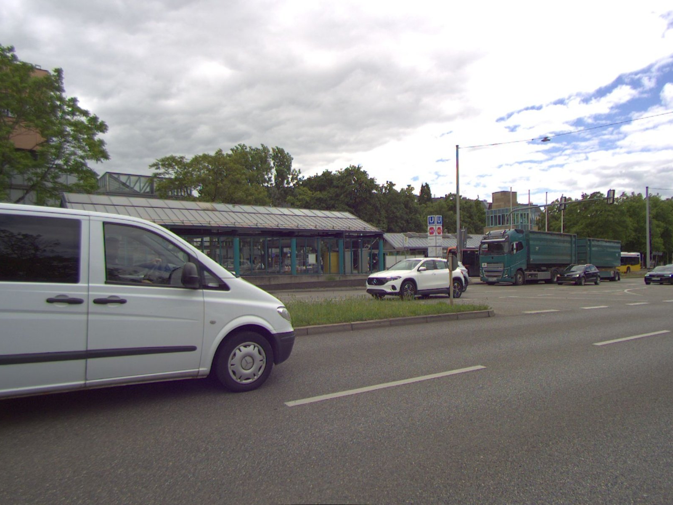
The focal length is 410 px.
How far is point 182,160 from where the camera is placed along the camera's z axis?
2985cm

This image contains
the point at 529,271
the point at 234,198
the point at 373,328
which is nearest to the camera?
the point at 373,328

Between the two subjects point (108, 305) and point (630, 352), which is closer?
point (108, 305)

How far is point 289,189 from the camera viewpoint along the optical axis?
7088 centimetres

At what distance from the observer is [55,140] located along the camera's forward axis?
75.8 feet

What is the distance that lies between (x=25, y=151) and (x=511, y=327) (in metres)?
29.2

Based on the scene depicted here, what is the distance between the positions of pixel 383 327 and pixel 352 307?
4.82 ft

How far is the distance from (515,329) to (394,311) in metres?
2.49

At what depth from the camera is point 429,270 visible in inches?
638

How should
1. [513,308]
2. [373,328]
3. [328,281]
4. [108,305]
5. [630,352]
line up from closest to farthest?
[108,305] → [630,352] → [373,328] → [513,308] → [328,281]

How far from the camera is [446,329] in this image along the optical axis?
796cm

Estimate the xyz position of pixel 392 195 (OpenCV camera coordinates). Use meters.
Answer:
(9.48, -9.27, 70.16)

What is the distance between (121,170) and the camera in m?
32.6

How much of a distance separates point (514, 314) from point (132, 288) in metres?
9.12

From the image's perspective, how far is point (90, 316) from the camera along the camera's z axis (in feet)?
12.1

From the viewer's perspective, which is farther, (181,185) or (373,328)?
(181,185)

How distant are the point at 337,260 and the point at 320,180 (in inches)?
1793

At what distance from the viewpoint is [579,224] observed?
72.0 metres

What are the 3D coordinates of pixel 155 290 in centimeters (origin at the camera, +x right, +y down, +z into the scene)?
(-177, 36, 401)

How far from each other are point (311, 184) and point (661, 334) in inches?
2517

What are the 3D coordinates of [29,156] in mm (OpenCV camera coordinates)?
(-19287, -5772, 25650)

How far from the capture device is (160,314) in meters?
4.01

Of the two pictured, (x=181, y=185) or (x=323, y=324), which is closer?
(x=323, y=324)
